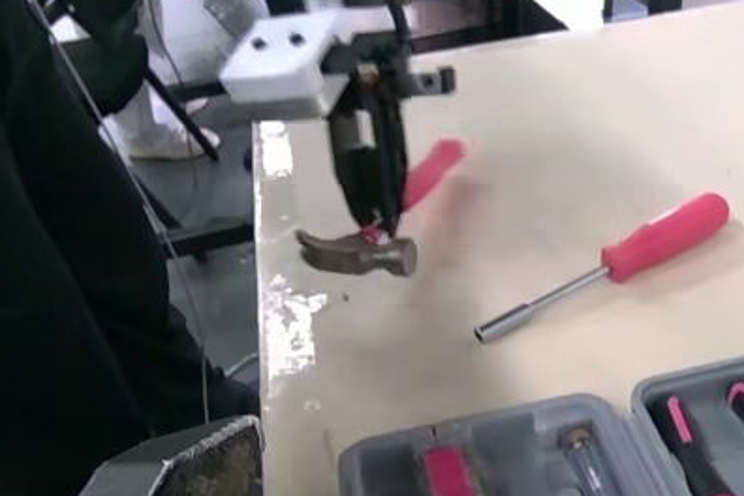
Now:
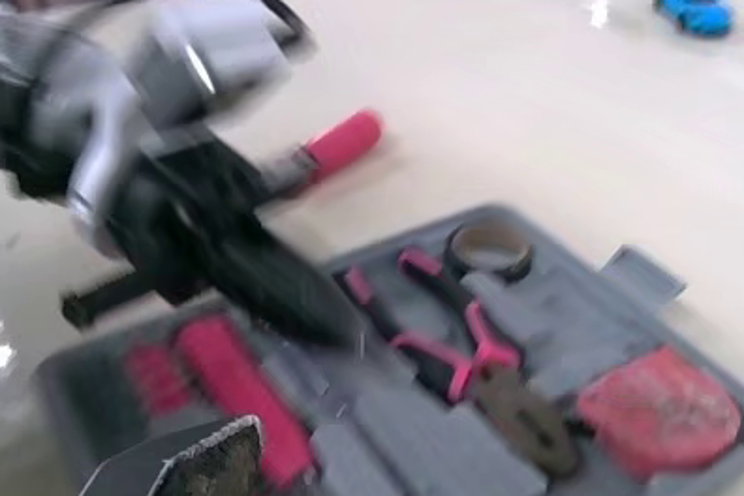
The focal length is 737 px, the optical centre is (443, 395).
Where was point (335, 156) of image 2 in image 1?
[670, 243]
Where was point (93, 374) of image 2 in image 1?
[391, 464]
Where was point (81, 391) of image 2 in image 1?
[380, 487]
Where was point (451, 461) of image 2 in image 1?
out of view
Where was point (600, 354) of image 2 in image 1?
out of view
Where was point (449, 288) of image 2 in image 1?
out of view
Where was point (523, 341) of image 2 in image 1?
out of view
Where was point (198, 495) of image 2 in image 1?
on the gripper
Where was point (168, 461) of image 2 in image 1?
on the gripper
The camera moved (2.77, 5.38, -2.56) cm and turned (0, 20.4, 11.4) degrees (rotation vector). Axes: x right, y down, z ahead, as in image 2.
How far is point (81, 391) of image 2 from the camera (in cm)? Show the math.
Match in image 1: (380, 487)
Lens distortion: small
With the camera's turn undone = (380, 487) rotated by (0, -20.4, -11.4) degrees = (119, 535)
Disparity in y = 535 - 391 = 144 px
Pixels from centre = 535 - 395 = 140 px
Depth = (focal length * move down - pixels from centre * move ahead) / disparity = (737 * 5.38 - 140 * (-2.56)) / 144 = (3965.06 - (-358.4)) / 144 = 4323.46 / 144 = 30.0 cm
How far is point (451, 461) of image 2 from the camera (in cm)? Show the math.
Match in image 1: out of view, so can't triangulate
Depth ≈ 28.3 cm
